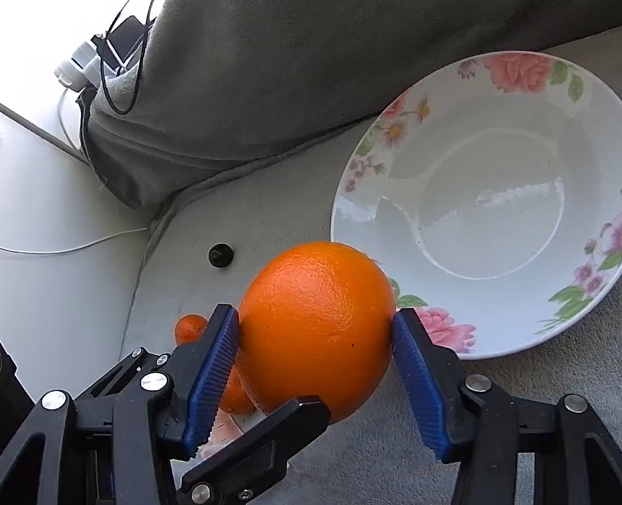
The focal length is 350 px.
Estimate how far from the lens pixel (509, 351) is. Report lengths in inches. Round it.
5

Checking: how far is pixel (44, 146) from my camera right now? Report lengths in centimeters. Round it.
43

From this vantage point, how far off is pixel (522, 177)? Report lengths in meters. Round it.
0.16

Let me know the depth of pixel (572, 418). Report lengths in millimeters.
59

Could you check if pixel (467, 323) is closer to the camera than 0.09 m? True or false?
false

